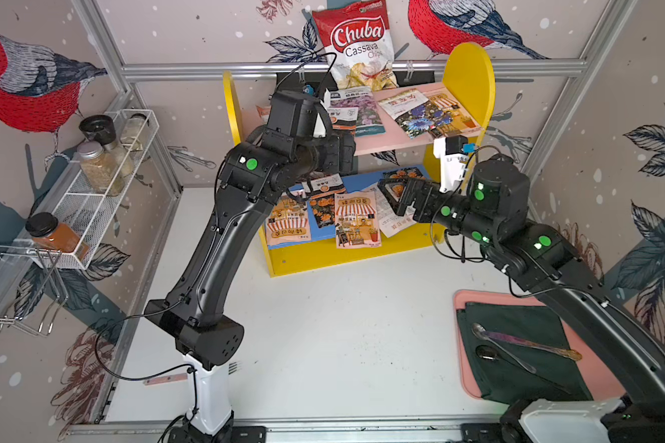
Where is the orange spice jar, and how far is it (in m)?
(67, 240), 0.642 m
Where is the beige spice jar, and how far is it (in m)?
(101, 174), 0.734 m
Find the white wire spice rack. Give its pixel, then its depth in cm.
(66, 229), 64.0 cm
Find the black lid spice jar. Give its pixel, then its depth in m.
(100, 129), 0.741 m
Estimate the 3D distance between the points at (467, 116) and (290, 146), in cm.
46.9
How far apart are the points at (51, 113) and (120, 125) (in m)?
0.164
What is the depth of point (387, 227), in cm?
93.8
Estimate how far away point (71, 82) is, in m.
0.810
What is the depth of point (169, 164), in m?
1.207
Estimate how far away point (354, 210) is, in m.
0.957
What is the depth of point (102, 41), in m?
0.869
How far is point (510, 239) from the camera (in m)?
0.520
